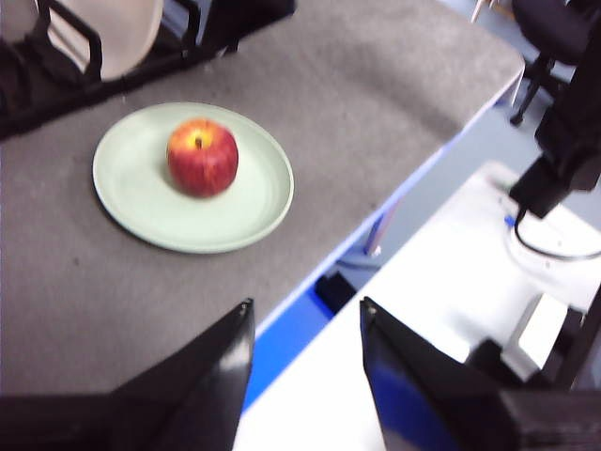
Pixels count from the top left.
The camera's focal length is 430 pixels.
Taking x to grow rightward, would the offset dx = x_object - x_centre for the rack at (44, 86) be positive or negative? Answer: negative
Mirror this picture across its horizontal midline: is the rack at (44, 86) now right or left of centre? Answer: left
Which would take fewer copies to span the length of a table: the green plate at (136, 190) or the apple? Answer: the green plate
